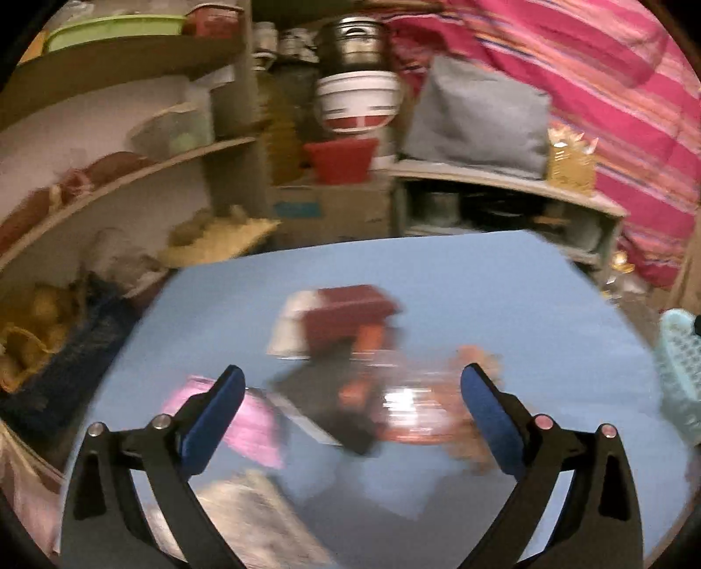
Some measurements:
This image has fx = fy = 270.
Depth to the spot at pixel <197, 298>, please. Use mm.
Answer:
The z-distance from the camera to the spot at pixel <197, 298> is 370 millimeters.
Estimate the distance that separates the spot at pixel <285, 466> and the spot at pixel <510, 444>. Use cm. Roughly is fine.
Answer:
The segment joining the spot at pixel <285, 466> and the spot at pixel <510, 444> has a length of 17 centimeters.
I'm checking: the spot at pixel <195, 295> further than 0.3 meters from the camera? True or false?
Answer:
True.
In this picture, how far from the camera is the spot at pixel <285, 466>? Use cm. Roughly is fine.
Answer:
The camera is separated from the spot at pixel <285, 466> by 17 centimeters.
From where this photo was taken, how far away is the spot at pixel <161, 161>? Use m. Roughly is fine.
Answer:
The spot at pixel <161, 161> appears at a camera distance of 0.38 meters.
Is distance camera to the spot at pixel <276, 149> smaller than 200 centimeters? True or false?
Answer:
True.
